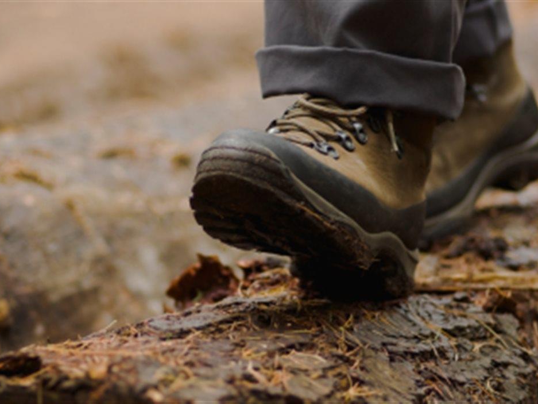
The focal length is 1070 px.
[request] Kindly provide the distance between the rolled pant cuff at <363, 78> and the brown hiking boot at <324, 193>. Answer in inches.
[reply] approximately 5.6 in
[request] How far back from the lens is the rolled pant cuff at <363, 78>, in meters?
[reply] approximately 0.986 m
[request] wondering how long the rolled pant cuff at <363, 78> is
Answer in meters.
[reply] approximately 0.193 m
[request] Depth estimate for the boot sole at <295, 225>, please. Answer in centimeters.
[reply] approximately 88.3 cm
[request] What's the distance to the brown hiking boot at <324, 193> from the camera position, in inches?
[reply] approximately 35.6 in
